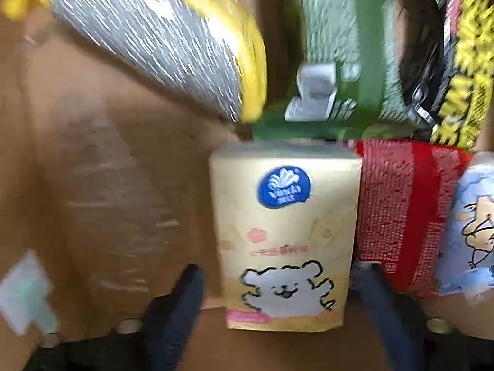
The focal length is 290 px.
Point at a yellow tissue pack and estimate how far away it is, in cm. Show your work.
Position in the image: (285, 238)
Endpoints: (215, 235), (354, 237)
Size in pixels = √((354 − 215)² + (237 − 235)²) = 139 px
Actual size ≈ 6.4 cm
Distance from the camera = focal length × actual size / size in pixels = 290 × 6.4 / 139 = 13.4 cm
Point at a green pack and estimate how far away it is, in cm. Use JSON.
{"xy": [336, 39], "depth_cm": 11.3}
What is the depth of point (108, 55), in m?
0.133
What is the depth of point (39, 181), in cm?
13.0
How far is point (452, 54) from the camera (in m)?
0.130
